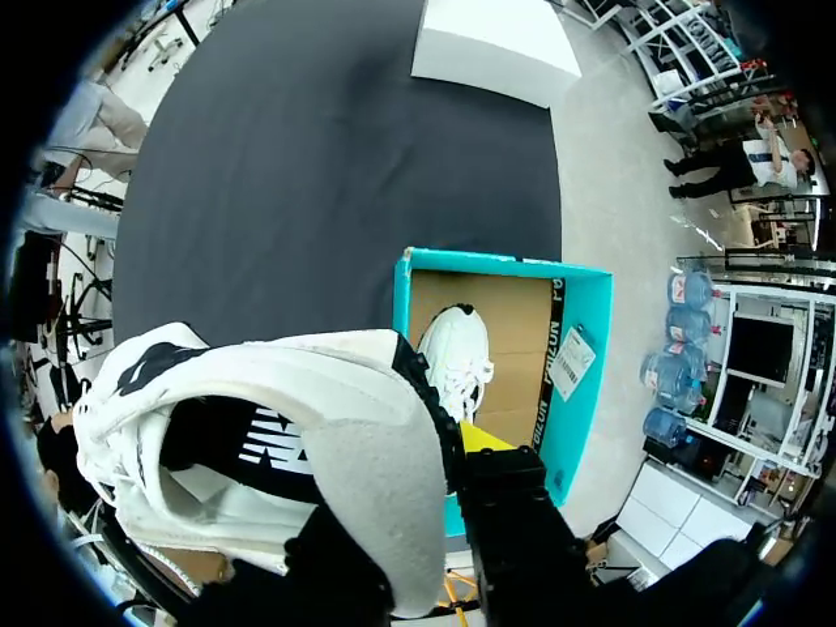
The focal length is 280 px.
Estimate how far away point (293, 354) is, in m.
0.080
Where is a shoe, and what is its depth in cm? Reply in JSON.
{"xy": [453, 342], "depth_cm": 37.6}
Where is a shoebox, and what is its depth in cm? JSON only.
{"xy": [544, 310], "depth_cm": 47.1}
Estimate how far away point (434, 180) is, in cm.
41.1
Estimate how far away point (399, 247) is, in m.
0.411
